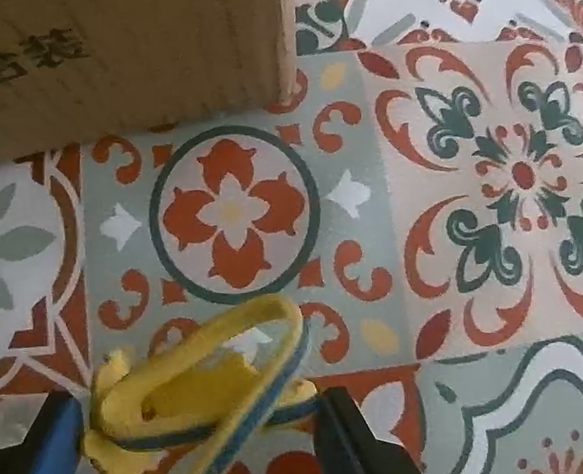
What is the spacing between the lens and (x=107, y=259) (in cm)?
14.7

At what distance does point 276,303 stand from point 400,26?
0.358 feet

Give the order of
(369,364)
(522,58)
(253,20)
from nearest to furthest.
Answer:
(253,20) < (369,364) < (522,58)

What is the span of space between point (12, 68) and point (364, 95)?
0.10m

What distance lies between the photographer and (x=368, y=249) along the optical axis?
0.15 metres

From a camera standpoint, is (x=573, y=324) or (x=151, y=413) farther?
(x=573, y=324)

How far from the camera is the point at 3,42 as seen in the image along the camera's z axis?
9.2 cm

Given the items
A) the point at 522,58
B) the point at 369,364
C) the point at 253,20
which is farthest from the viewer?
the point at 522,58

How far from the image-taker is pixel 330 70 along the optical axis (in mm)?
160

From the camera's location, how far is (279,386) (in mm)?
107

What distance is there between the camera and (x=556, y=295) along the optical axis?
14.2cm

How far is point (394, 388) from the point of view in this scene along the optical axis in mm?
137

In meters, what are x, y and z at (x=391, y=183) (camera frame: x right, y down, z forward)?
(0.030, -0.016, 0.151)

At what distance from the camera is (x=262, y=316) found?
11.6cm

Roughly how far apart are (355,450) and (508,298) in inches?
2.96

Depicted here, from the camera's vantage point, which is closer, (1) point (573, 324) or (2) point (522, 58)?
(1) point (573, 324)

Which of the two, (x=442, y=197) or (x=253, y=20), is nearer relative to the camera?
(x=253, y=20)

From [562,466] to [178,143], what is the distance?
0.513ft

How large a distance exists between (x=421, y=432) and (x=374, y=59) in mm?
116

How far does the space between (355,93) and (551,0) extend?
98 mm

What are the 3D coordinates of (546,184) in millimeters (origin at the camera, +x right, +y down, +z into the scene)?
(83, -17, 150)

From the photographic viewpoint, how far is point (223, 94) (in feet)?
0.45

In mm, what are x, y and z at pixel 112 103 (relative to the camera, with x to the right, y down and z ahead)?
(-48, -37, 130)
